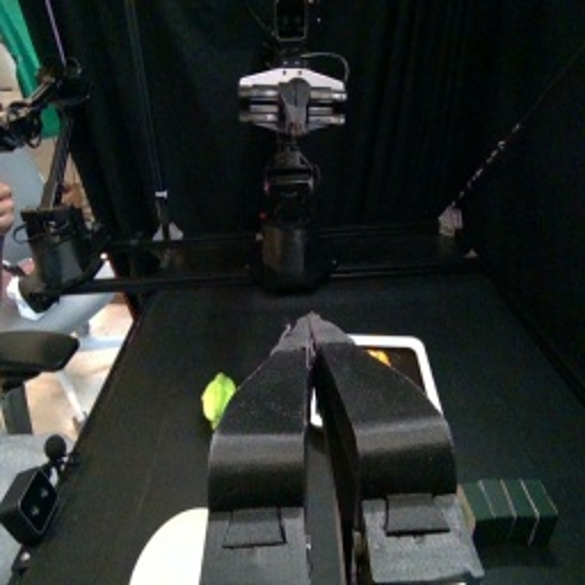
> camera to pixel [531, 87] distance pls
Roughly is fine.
roughly 687 mm
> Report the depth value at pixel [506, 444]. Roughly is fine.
roughly 508 mm
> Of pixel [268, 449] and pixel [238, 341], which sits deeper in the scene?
pixel [238, 341]
